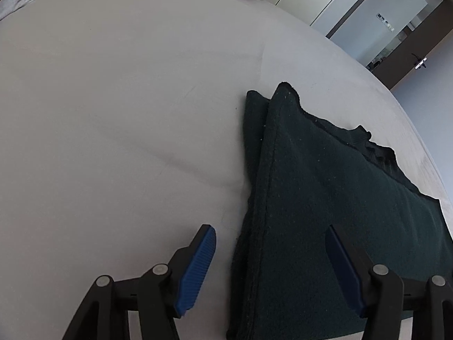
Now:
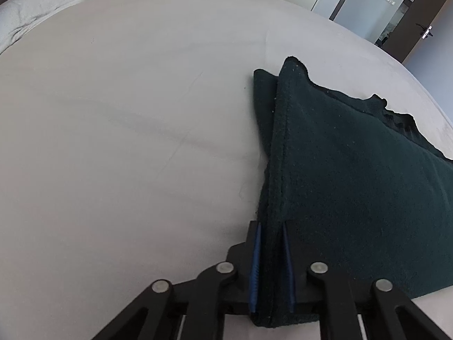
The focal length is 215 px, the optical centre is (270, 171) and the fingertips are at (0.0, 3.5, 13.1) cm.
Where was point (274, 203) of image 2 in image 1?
[256, 232]
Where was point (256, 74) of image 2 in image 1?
[249, 96]
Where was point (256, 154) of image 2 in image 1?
[240, 182]
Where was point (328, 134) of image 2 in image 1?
[311, 166]
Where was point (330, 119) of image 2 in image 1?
[315, 151]
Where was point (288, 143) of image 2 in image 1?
[274, 175]
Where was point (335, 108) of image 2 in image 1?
[320, 139]
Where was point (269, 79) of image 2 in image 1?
[261, 103]
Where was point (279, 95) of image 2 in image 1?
[268, 123]
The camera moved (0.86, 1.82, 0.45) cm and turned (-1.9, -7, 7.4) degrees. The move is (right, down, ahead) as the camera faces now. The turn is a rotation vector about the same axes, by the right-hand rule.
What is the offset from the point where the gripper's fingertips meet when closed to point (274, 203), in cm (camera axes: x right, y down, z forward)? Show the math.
Same point in image 1: (256, 232)
Lens distortion: too large to triangulate
Depth ≈ 13.6 cm
Right of the camera = (x - centre x) × depth / focal length = (274 - 270) × 13.6 / 215 = 0.3 cm
Down from the camera = (y - centre y) × depth / focal length = (203 - 171) × 13.6 / 215 = 2.0 cm
Offset = (right, down, depth) - fingertips = (0.3, 2.0, 13.6) - (0.0, 3.5, 13.1) = (0.3, -1.5, 0.5) cm
If I closed now, would that point be between the fingertips? maybe
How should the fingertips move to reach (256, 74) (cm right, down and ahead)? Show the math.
Same point in image 1: (249, 96)
Lens distortion: too large to triangulate
Depth ≈ 22.6 cm
Right of the camera ≈ -1.7 cm
Down from the camera ≈ -10.9 cm
Offset = (right, down, depth) - fingertips = (-1.7, -10.9, 22.6) - (0.0, 3.5, 13.1) = (-1.7, -14.4, 9.5) cm
If I closed now, would that point be between the fingertips? no
